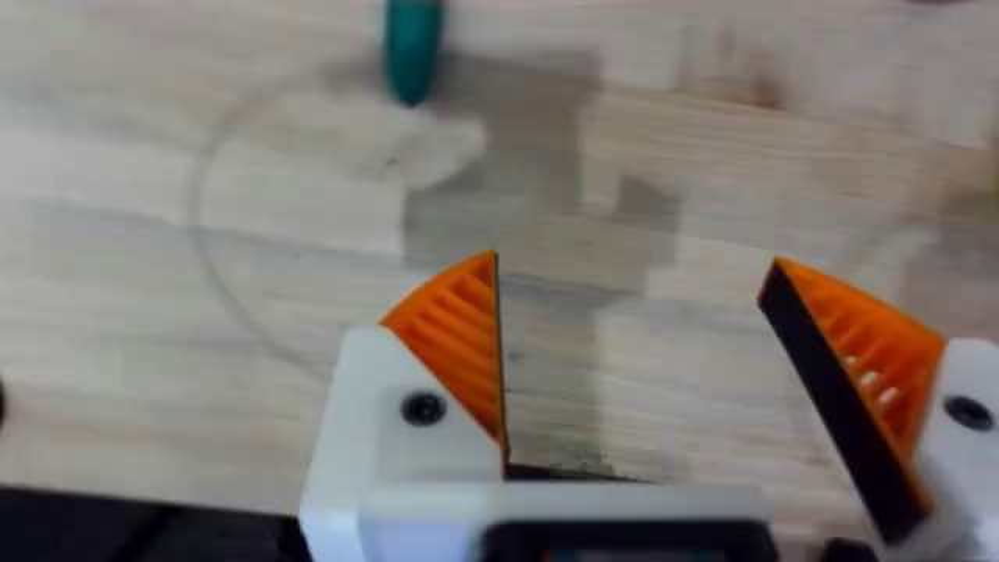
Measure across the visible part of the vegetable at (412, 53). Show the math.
Actual size ~ 3.3 cm
Endpoints: (382, 52), (437, 54)
Size in pixels = sqrt((437 - 382)**2 + (54 - 52)**2) = 55 px
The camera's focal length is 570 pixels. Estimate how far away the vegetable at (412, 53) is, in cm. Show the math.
Distance = focal length * actual size / size in pixels = 570 * 3.3 / 55 = 34.2 cm
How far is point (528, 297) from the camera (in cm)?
40.2
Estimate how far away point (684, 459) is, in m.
0.429
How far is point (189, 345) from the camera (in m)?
0.393
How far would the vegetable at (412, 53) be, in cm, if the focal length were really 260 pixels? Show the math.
Distance = focal length * actual size / size in pixels = 260 * 3.3 / 55 = 15.6 cm
